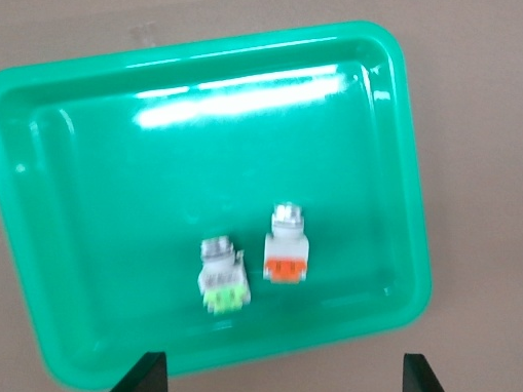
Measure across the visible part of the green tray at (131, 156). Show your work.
True size ≈ 33.0 cm
Edges: (8, 235), (418, 176)
Apparent size = √((418 - 8)² + (235 - 176)²) = 414 px
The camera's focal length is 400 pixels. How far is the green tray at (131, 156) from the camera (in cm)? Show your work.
Distance = focal length · true size / apparent size = 400 · 33.0 / 414 = 31.9 cm
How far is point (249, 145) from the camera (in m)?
0.347
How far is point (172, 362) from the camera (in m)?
0.333
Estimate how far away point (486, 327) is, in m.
0.399
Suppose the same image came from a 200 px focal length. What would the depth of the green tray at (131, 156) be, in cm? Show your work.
Distance = focal length · true size / apparent size = 200 · 33.0 / 414 = 15.9 cm
